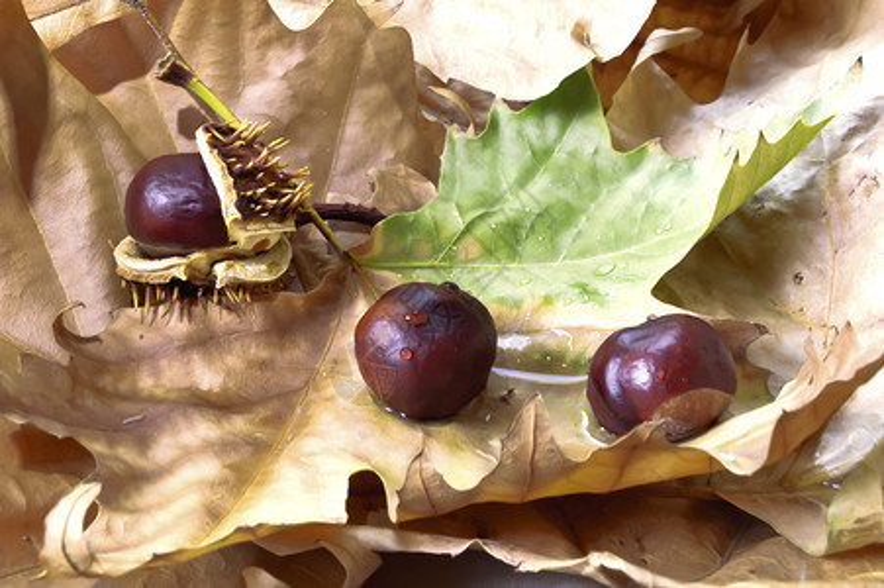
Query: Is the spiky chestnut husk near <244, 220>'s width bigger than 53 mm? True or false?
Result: False
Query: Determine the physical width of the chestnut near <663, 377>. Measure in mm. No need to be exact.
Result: 30 mm
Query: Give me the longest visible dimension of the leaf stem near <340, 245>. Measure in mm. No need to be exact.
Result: 27 mm
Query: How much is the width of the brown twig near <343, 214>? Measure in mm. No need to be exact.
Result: 4 mm
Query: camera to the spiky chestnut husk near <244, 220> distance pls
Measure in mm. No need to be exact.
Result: 329 mm
